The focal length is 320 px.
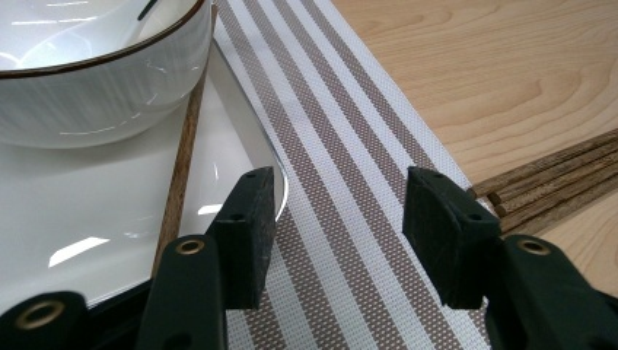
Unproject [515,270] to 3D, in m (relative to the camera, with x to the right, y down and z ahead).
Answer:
(0.040, 0.018, 0.061)

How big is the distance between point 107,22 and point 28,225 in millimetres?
95

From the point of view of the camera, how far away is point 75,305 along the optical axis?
0.177 ft

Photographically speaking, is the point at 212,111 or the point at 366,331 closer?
the point at 366,331

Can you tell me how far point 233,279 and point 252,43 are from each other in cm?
18.2

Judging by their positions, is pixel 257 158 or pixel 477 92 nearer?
pixel 257 158

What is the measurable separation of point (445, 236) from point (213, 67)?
15.8 centimetres

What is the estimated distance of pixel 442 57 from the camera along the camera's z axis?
0.796 feet

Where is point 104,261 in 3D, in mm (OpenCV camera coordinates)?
(-82, 35, 126)

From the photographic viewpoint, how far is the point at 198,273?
6.1cm

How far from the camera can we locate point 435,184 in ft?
0.285

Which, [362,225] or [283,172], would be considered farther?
[362,225]

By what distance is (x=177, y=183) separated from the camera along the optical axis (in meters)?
0.125

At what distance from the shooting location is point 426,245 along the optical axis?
0.283 feet

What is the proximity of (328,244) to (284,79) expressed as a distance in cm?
11.1

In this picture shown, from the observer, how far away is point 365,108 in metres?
0.199

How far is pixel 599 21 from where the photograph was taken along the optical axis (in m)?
0.321
